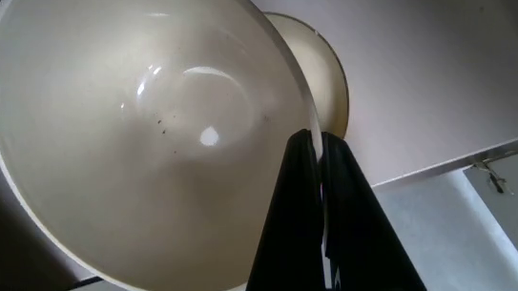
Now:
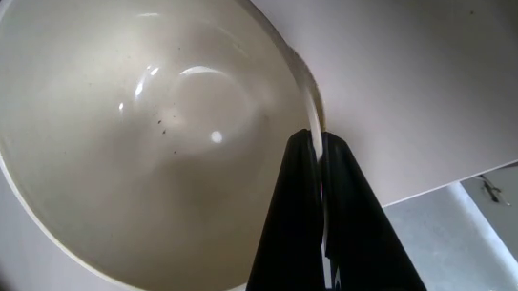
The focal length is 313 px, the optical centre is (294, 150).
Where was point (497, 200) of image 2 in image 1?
[502, 191]
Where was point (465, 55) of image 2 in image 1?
[472, 46]
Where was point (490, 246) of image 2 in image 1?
[495, 243]
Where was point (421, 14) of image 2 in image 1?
[433, 9]
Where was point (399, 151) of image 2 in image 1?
[410, 130]
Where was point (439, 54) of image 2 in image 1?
[449, 45]
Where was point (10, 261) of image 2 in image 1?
hidden
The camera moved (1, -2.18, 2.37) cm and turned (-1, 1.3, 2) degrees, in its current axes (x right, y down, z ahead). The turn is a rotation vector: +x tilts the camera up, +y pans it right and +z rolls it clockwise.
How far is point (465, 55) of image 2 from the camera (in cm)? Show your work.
Same point in image 1: (472, 46)
Lens distortion: small
Corrected for the turn = (472, 46) rotated by (1, -1.3, -2) degrees = (460, 35)
Parallax in y = 35 − 55 = -20 px
Pixels from centre = 35 − 150 = -115 px
Depth = (focal length × move down − pixels from centre × move ahead) ÷ parallax = (313 × (-2.18) − (-115) × 2.37) ÷ (-20) = (-682.34 − (-272.55)) ÷ (-20) = -409.79 ÷ (-20) = 20.5 cm
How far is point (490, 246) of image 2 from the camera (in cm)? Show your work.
Same point in image 1: (495, 243)
Lens distortion: small
Corrected for the turn = (495, 243) rotated by (1, -1.3, -2) degrees = (487, 229)
Parallax in y = 229 − 246 = -17 px
Pixels from centre = 229 − 150 = 79 px
Depth = (focal length × move down − pixels from centre × move ahead) ÷ parallax = (313 × (-2.18) − 79 × 2.37) ÷ (-17) = (-682.34 − 187.23) ÷ (-17) = -869.57 ÷ (-17) = 51.2 cm
